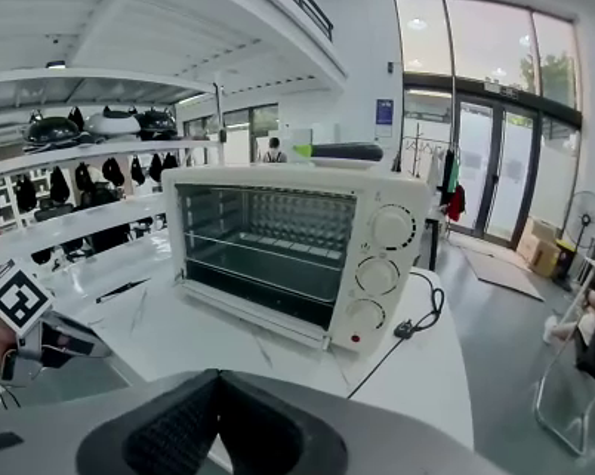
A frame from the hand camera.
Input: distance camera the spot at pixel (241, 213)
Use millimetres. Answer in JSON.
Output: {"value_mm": 599}
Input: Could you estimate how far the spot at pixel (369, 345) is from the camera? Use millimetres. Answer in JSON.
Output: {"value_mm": 314}
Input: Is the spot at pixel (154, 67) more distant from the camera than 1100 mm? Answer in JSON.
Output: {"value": true}
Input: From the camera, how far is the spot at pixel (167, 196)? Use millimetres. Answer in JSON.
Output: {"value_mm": 374}
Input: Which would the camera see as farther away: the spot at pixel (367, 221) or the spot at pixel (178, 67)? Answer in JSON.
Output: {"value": "spot at pixel (178, 67)"}
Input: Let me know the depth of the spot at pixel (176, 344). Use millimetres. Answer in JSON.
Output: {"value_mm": 306}
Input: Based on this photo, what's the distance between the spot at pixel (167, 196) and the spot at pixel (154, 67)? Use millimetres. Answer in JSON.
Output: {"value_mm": 3712}
